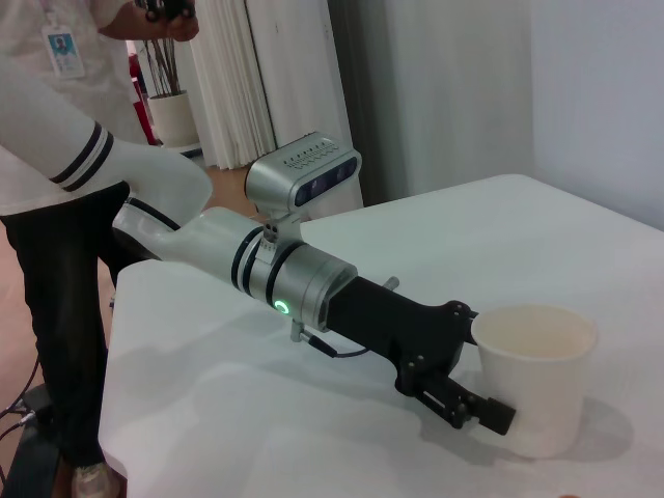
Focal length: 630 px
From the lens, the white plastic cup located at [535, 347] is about 44.6 centimetres away.
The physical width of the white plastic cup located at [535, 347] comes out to 6.3 centimetres.
